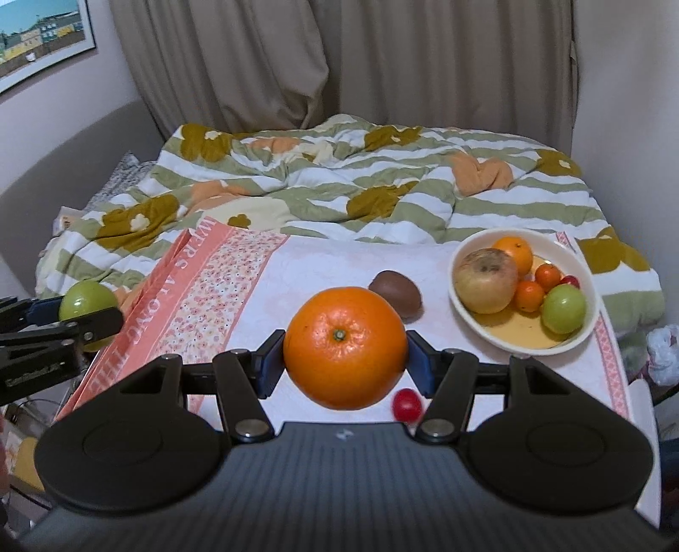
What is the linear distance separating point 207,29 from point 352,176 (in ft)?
3.385

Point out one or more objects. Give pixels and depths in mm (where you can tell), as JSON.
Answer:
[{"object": "brown kiwi", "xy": [397, 293], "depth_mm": 348}, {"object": "red cherry tomato", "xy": [406, 404], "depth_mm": 262}, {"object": "white bowl", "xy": [475, 329]}, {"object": "yellowish apple", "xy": [486, 280], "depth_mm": 303}]

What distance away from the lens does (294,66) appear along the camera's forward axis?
116.9cm

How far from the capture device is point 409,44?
1.117 metres

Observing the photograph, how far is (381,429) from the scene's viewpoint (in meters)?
0.058

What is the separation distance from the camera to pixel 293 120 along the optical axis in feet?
4.635

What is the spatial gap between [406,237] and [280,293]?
1.203ft

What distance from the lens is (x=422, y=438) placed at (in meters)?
0.055

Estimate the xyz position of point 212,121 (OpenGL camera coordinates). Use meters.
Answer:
(-0.683, 0.727, -1.444)

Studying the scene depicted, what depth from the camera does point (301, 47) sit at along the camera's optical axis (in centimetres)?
110.7

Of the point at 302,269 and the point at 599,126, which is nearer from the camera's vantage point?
the point at 302,269

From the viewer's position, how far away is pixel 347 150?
1.132m

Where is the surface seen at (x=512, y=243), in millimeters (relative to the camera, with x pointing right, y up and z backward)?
(208, 22, -350)

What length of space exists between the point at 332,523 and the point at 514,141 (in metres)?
1.352

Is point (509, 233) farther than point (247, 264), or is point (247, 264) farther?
point (247, 264)

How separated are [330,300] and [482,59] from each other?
56.63 inches

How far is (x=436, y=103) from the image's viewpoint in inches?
50.96

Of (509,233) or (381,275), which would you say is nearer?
(381,275)
